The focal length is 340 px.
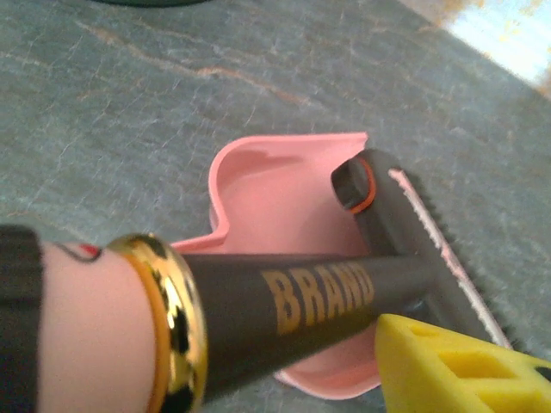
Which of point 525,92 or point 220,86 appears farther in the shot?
point 525,92

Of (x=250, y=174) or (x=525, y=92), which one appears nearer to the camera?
(x=250, y=174)

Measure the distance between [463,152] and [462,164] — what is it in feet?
0.05

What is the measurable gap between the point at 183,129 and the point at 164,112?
0.02m

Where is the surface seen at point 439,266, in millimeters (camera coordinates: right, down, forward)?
(70, 28, 147)

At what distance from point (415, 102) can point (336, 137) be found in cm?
12.1

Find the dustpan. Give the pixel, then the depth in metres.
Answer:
(258, 185), 0.209 metres

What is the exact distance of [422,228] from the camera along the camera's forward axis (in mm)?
155

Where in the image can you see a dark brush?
(318,292)

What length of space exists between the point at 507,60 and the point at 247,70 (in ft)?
1.02

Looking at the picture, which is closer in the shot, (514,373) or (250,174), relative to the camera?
(514,373)

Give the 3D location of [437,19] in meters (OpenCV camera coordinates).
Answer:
(0.186, -0.216, 0.390)

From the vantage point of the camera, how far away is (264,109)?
24.6 cm

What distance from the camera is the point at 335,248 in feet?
0.66

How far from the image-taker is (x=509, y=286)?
22.3 centimetres

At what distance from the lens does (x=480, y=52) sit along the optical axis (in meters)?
0.38

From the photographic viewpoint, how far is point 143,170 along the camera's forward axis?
0.641 ft

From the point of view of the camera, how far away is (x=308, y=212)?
0.685ft

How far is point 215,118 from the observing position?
23.0 cm
